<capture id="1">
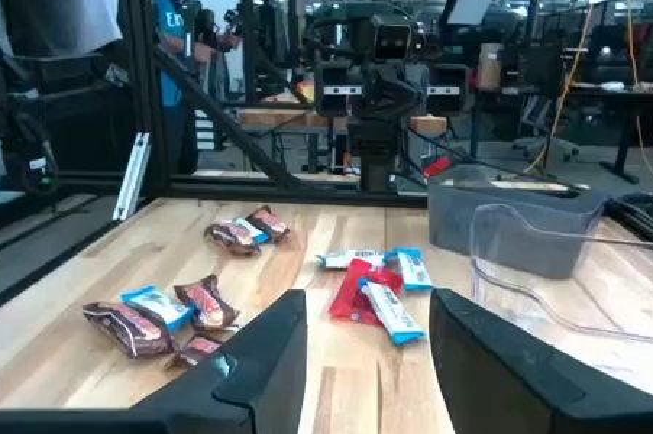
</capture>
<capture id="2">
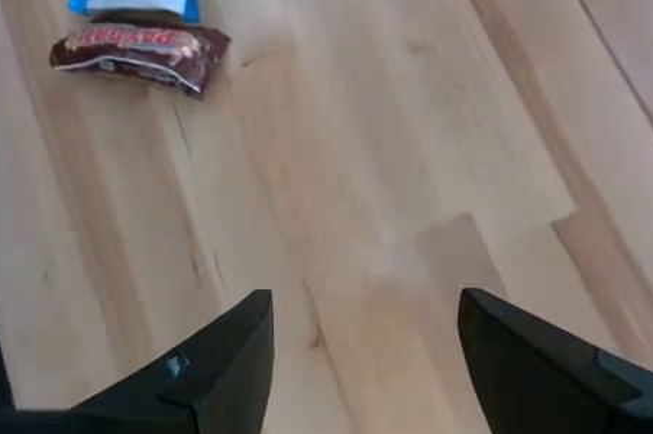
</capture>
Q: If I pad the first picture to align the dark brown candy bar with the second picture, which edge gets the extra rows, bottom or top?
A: Bottom.
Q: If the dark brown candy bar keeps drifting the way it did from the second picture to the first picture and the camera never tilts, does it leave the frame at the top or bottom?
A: Bottom.
